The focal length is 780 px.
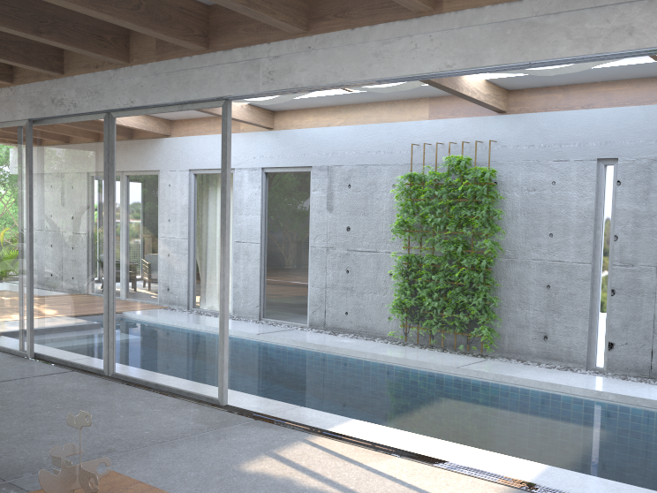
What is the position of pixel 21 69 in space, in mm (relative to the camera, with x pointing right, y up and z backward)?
(-3417, 1969, -9053)

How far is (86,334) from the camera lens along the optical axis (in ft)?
28.1

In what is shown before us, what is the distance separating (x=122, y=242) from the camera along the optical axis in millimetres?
8102

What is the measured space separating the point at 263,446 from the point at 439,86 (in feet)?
15.6

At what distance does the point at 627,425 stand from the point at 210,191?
431 centimetres

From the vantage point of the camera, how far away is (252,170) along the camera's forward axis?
507 inches

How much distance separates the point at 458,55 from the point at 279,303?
787cm

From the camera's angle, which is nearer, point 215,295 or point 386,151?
point 215,295

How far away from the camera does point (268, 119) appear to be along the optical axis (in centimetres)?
1256

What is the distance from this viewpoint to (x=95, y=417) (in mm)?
6646

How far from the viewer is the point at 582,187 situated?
29.8 ft

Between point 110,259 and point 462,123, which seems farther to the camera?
point 462,123

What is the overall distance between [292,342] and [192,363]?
3639 mm

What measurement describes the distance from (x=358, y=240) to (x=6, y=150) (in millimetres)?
4735

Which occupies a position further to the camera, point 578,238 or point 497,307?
point 497,307

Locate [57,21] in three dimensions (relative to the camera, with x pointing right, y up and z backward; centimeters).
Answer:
(-237, 197, -713)

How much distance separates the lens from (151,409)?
22.8ft

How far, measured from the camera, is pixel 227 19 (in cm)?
673

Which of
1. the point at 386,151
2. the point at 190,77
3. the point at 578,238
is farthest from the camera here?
the point at 386,151

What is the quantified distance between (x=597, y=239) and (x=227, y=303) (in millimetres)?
4510

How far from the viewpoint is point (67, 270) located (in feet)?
28.9

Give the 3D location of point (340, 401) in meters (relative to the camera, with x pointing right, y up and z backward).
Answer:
(0.12, -1.52, -7.61)

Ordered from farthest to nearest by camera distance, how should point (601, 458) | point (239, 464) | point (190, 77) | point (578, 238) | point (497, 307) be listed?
point (497, 307)
point (578, 238)
point (190, 77)
point (601, 458)
point (239, 464)
